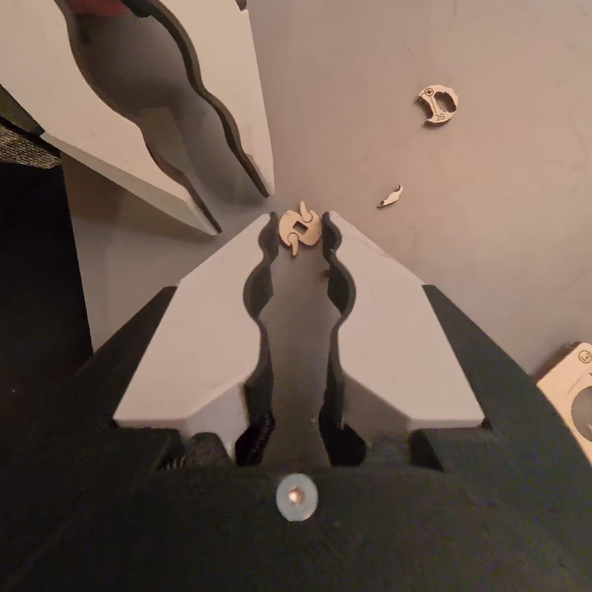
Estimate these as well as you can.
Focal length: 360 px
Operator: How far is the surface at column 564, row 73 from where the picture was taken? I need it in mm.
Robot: Around 149 mm
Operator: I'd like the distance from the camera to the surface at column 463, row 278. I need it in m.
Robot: Around 0.150 m
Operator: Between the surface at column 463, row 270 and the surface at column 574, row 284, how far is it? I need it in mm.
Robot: Around 45 mm
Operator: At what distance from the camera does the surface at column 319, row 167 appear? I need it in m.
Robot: Around 0.153 m
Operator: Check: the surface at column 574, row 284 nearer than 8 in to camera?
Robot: Yes
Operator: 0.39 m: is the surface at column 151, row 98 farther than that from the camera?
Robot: No
